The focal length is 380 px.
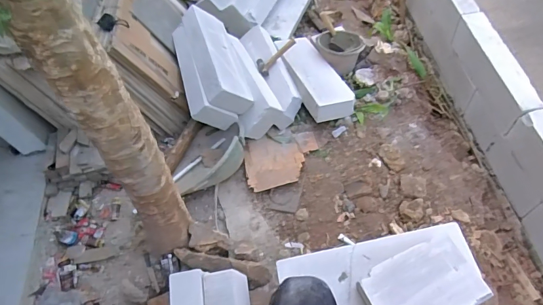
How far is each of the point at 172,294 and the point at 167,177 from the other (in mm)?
360

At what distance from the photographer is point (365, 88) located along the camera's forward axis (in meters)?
1.728

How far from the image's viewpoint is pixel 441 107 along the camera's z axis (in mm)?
1844

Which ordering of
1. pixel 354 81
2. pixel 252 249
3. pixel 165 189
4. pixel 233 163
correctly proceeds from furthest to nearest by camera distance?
1. pixel 354 81
2. pixel 233 163
3. pixel 252 249
4. pixel 165 189

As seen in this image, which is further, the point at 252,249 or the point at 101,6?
the point at 101,6

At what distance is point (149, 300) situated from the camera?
55.72 inches

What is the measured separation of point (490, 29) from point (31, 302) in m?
2.159

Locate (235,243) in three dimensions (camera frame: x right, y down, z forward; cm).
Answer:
(-13.9, 35.6, 149.1)

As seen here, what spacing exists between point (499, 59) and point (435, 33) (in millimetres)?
474

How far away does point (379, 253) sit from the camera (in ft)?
3.914

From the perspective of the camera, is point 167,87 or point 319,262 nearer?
point 319,262

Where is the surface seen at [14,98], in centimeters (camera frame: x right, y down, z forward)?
(-105.5, -22.3, 155.6)

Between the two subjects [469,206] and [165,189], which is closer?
[165,189]

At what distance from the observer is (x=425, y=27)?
203.0 centimetres

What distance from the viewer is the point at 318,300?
2.120ft

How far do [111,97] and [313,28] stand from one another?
64.05 inches

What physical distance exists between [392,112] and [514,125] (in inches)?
18.66

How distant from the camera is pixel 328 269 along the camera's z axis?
3.874ft

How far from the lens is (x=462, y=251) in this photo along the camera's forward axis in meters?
1.089

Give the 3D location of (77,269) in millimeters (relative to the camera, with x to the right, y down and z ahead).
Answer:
(-780, 471, 1547)

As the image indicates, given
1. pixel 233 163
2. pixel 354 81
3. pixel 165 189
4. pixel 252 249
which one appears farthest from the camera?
pixel 354 81

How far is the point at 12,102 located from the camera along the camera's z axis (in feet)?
5.163

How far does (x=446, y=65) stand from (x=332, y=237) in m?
1.107
